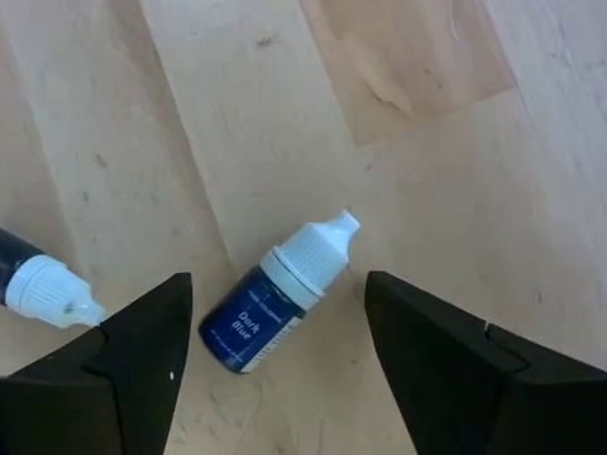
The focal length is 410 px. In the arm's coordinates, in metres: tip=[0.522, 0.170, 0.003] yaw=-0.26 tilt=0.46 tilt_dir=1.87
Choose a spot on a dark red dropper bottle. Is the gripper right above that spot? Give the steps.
Dark red dropper bottle: at (13, 268)
Where the gripper would land: (288, 295)
Gap right in the image ~ -0.076 m
Gap up in the image ~ 0.007 m
Image right, in the arm's axes = (cos(yaw), sin(yaw)) = (cos(-0.26), sin(-0.26)) = (0.966, -0.257)
Image up, in the arm's axes = (-sin(yaw), cos(yaw)) = (0.257, 0.966)
Move = gap right * image right + gap up * image up = -0.076 * (0.966, -0.257) + 0.007 * (0.257, 0.966) = (-0.072, 0.026) m
New position = tip + move = (0.522, 0.170) + (-0.072, 0.026) = (0.450, 0.196) m
Length of the move = sqrt((-0.072)**2 + 0.026**2) = 0.077 m
Lined up (within 0.02 m)? 0.077 >= 0.02, so no
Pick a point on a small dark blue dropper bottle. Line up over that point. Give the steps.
Small dark blue dropper bottle: at (271, 301)
Where the gripper would land: (288, 295)
Gap right in the image ~ -0.002 m
Gap up in the image ~ 0.000 m
Image right, in the arm's axes = (cos(yaw), sin(yaw)) = (cos(-0.26), sin(-0.26)) = (0.966, -0.257)
Image up, in the arm's axes = (-sin(yaw), cos(yaw)) = (0.257, 0.966)
Move = gap right * image right + gap up * image up = -0.002 * (0.966, -0.257) + 0.000 * (0.257, 0.966) = (-0.002, 0.001) m
New position = tip + move = (0.522, 0.170) + (-0.002, 0.001) = (0.520, 0.171) m
Length of the move = sqrt((-0.002)**2 + 0.001**2) = 0.002 m
Lined up already (within 0.02 m)? 0.002 < 0.02, so yes
